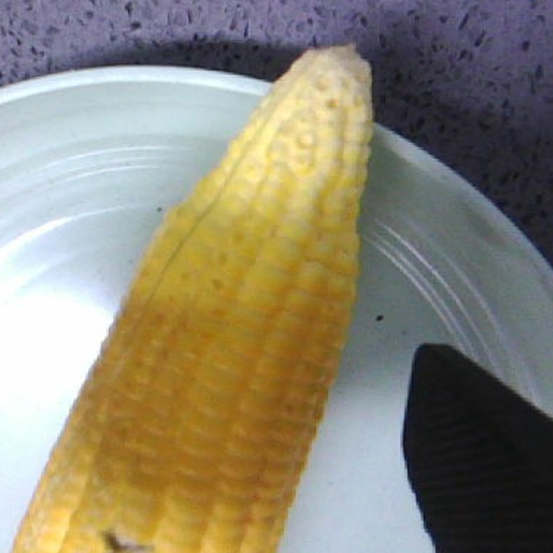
### sideways + vertical offset from gripper axis to the brighter cob at column 165, row 490
No need to be exact. Answer in a sentence.
Getting the TCP in line with the brighter cob at column 165, row 490 takes 6 mm left and 16 mm down.

### How far away does the brighter cob at column 165, row 490 sit from the point where this was shot? No need to be exact. Answer in a sentence.
From where the picture was taken, the brighter cob at column 165, row 490 is about 123 mm away.

